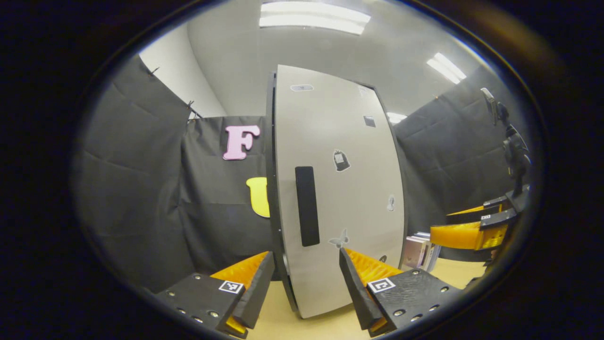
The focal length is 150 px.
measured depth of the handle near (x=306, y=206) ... 0.255m
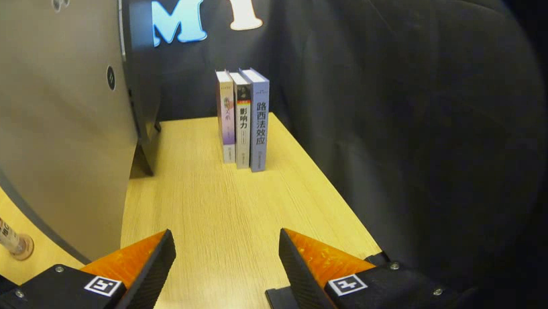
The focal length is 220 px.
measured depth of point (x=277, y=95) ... 1.000m
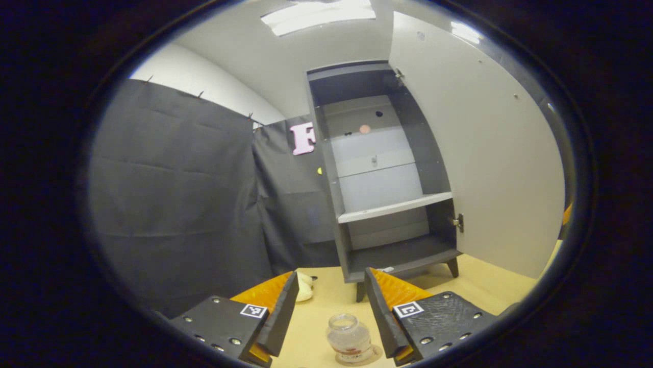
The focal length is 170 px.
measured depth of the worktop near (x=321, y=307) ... 0.455m
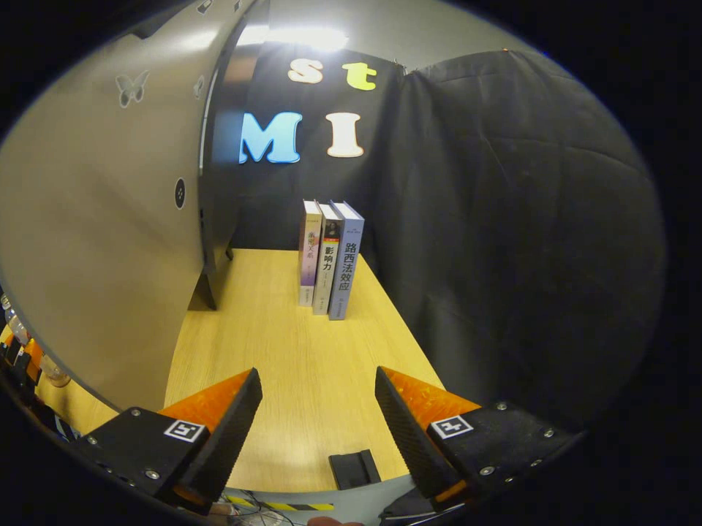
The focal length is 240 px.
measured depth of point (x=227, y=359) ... 0.333m
